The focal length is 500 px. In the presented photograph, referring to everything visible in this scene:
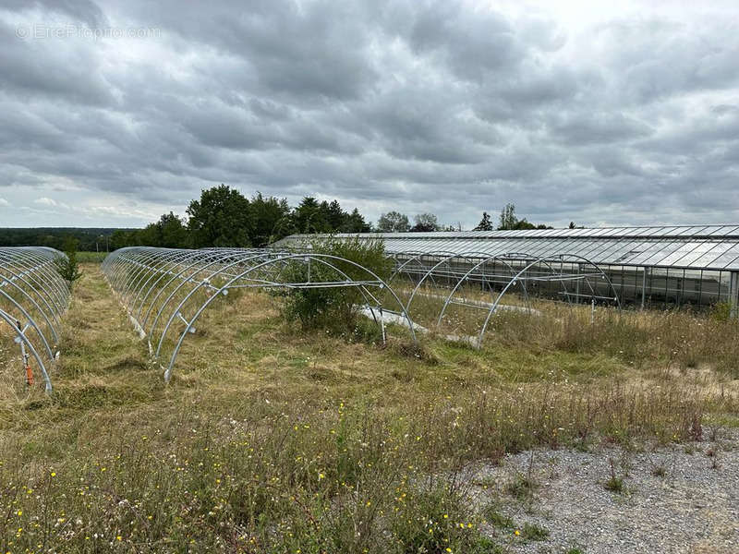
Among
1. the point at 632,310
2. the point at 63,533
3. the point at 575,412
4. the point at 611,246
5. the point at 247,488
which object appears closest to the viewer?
the point at 63,533

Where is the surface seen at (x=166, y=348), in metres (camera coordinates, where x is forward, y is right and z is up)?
(11.66, -4.77, -1.68)

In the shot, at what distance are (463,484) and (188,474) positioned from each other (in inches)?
100

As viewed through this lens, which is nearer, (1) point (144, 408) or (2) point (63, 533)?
(2) point (63, 533)

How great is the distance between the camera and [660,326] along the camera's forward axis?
527 inches

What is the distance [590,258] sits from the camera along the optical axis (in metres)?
21.3

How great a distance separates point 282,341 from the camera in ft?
42.4

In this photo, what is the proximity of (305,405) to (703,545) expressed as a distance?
5.20 metres

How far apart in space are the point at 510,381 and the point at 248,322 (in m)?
8.19

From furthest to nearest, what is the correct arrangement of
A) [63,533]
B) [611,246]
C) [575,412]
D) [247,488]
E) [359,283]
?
1. [611,246]
2. [359,283]
3. [575,412]
4. [247,488]
5. [63,533]

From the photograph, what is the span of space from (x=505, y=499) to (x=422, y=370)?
5.73 meters

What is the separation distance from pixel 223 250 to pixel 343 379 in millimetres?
15767

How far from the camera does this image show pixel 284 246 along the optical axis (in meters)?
19.4

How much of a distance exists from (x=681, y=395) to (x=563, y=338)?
4.54 metres

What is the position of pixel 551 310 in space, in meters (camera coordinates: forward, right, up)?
(16.22, 5.94, -1.10)

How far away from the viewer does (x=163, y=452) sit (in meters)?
5.32

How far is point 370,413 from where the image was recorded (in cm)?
708

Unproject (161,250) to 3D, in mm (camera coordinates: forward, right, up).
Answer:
(26359, -11073, 1400)

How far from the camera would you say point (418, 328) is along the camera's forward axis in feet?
49.0

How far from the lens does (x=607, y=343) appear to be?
42.1 ft

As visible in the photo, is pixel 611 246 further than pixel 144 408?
Yes

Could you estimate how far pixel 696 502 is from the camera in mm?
4895

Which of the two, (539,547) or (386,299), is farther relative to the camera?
(386,299)
